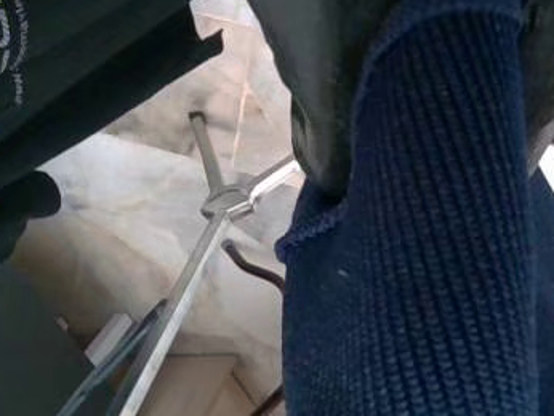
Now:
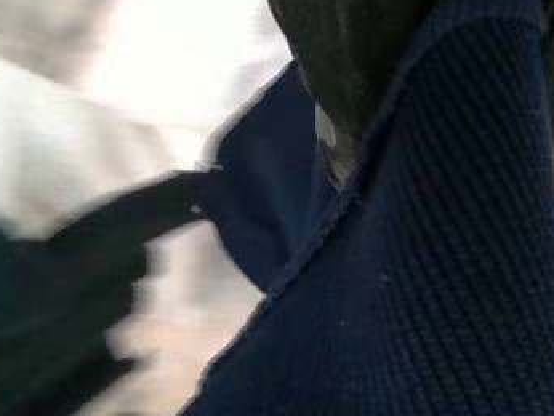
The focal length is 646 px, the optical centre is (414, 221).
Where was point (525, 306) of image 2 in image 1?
on the gripper
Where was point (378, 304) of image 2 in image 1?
on the gripper
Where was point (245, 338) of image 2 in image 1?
on the gripper
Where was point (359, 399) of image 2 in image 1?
on the gripper
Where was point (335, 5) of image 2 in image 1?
on the gripper
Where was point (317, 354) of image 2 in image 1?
on the gripper
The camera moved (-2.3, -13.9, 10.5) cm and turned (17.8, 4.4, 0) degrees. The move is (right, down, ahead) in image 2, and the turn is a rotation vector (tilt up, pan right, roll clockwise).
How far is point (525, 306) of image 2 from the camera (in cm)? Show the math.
Match in image 1: it moves with the camera, so can't triangulate
Estimated depth ≈ 5.5 cm
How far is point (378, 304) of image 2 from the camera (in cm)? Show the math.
Match in image 1: it moves with the camera, so can't triangulate
Estimated depth ≈ 5.8 cm
